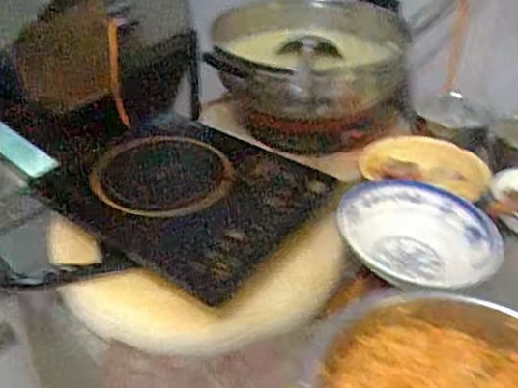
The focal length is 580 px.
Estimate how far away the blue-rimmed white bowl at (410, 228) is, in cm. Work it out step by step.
Opposite edges: (338, 228), (503, 241)
Physical size: about 23.3 cm
Size in the image = sqrt((503 - 338)^2 + (241 - 228)^2) = 166 px
Depth = focal length * physical size / size in the image = 580 * 23.3 / 166 = 81.4 cm
